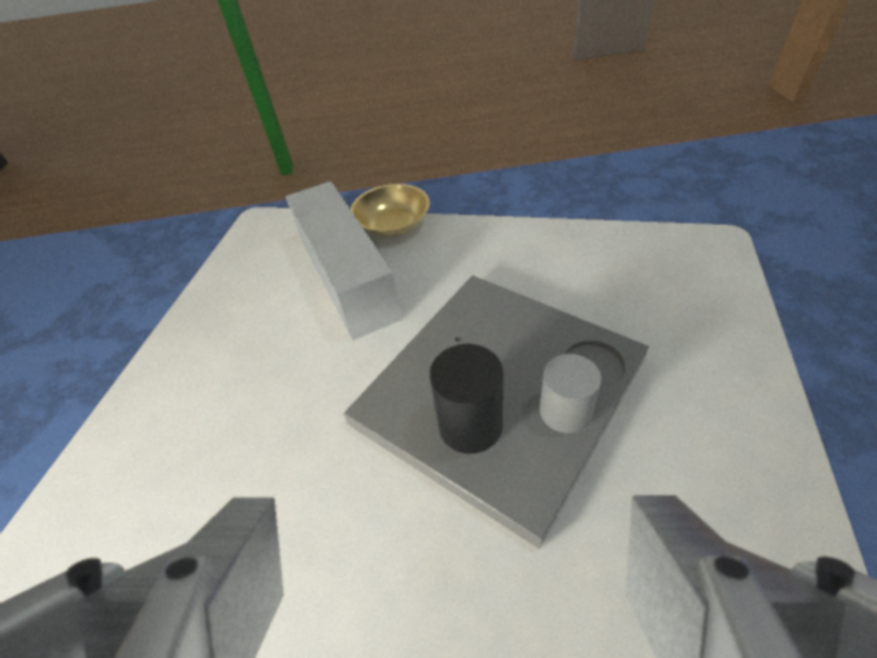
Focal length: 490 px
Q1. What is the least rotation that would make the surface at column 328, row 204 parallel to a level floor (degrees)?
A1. 0

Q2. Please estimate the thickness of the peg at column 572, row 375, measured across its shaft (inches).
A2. 1.4

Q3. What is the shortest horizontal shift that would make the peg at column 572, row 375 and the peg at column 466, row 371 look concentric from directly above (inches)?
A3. 2.6

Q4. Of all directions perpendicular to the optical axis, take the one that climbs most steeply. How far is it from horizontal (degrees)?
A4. 42

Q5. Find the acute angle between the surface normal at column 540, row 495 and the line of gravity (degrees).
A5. 0

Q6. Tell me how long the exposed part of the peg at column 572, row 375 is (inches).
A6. 1.6

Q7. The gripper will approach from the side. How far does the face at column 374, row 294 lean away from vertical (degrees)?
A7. 0

